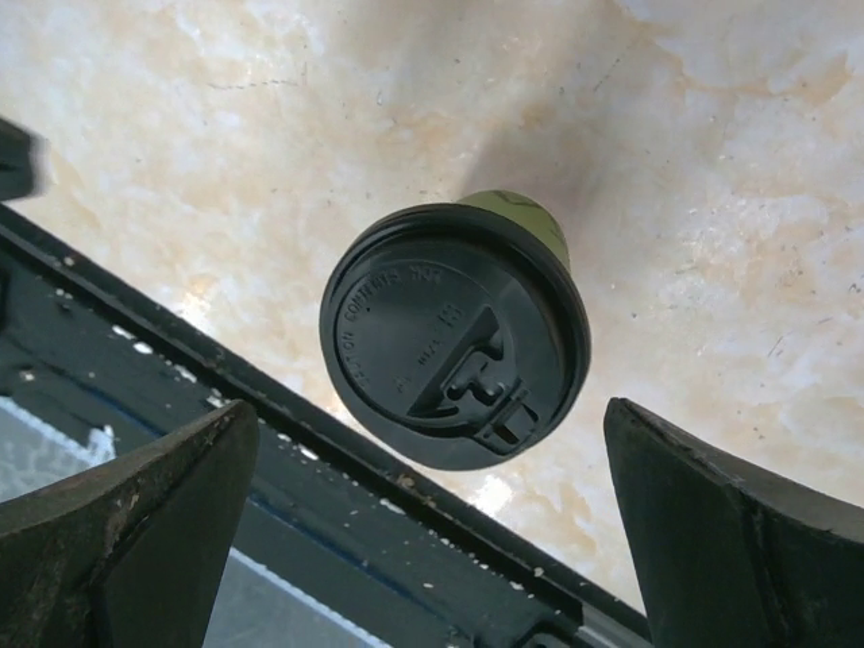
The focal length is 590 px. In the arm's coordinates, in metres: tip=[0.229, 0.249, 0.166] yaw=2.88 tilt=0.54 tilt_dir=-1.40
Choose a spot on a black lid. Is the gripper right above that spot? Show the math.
Black lid: at (455, 323)
Where the gripper would land: (461, 351)
Offset right in the picture ≈ -0.001 m
Offset up in the picture ≈ 0.009 m
Picture right, in the arm's axes = (cos(yaw), sin(yaw)) = (cos(2.88), sin(2.88)) = (-0.966, 0.259)
Picture up, in the arm's axes = (-sin(yaw), cos(yaw)) = (-0.259, -0.966)
Move = offset right × picture right + offset up × picture up = -0.001 × (-0.966, 0.259) + 0.009 × (-0.259, -0.966) = (-0.001, -0.009) m
New position = tip + move = (0.229, 0.249) + (-0.001, -0.009) = (0.228, 0.240) m
Length of the move = √((-0.001)² + (-0.009)²) = 0.009 m
Lined up (within 0.02 m)? 0.009 < 0.02, so yes
